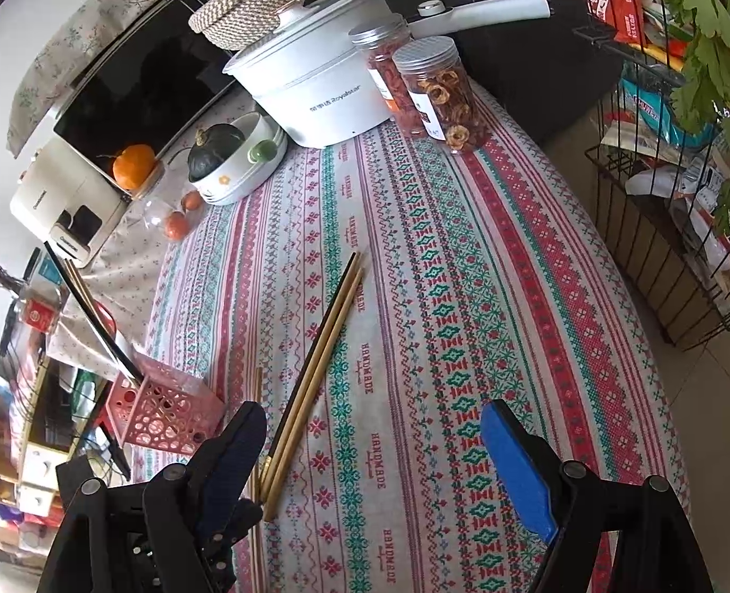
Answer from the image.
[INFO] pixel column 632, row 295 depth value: 0.392 m
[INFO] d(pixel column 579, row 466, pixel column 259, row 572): 0.275 m
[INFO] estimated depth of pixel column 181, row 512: 0.055 m
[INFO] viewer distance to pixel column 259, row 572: 0.194 m
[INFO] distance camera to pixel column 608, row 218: 0.369 m
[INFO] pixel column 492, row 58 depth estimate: 0.403 m
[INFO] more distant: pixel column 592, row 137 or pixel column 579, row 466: pixel column 592, row 137
